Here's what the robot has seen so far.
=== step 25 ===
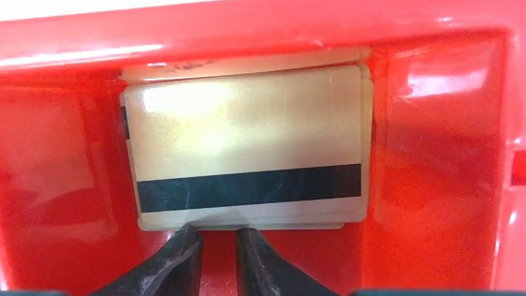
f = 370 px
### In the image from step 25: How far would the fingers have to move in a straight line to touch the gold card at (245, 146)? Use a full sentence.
From the end effector fingertips to the gold card at (245, 146) it is 1.5 inches.

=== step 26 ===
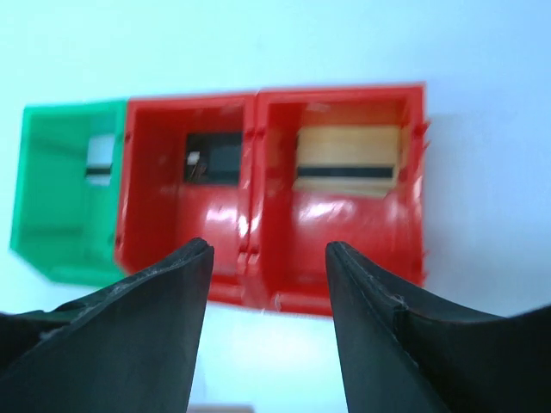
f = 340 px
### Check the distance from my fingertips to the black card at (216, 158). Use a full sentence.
The Euclidean distance from the gripper fingertips to the black card at (216, 158) is 8.3 inches.

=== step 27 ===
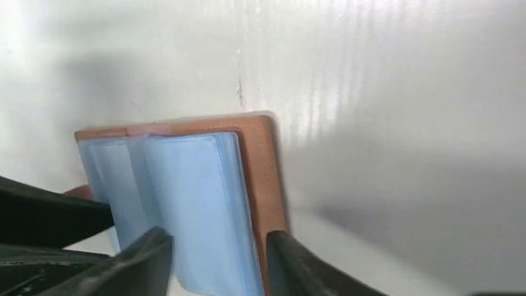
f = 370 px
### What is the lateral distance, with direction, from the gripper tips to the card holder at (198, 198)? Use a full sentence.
With respect to the gripper tips, the lateral displacement of the card holder at (198, 198) is 0.4 inches to the left.

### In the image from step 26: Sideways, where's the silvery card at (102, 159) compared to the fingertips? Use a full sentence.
Laterally, the silvery card at (102, 159) lies away from the gripper tips by 7.5 inches to the left.

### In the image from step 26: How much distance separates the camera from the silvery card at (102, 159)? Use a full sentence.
The silvery card at (102, 159) appears at a camera distance of 14.9 inches.

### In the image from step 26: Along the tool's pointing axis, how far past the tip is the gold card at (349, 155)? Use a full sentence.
The forward distance from the fingertips along the gripper's pointing direction to the gold card at (349, 155) is 5.8 inches.

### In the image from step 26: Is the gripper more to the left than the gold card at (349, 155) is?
Yes.

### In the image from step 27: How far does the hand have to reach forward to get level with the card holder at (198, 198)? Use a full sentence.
Projected onto the approach axis, the distance from the fingertips to the card holder at (198, 198) comes to 1.7 inches.

